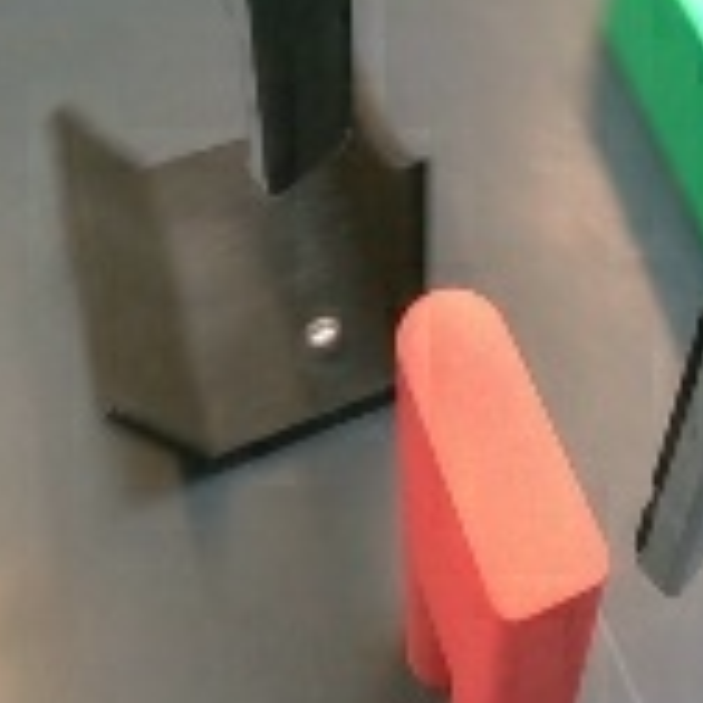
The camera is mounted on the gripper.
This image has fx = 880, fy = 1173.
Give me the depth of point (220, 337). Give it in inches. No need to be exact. 13 inches
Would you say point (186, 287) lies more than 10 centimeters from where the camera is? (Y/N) Y
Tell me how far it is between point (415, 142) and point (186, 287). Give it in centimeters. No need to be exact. 11 centimeters
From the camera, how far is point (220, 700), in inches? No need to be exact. 10 inches
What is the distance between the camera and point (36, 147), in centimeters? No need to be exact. 39 centimeters
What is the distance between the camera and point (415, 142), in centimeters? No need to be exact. 38 centimeters
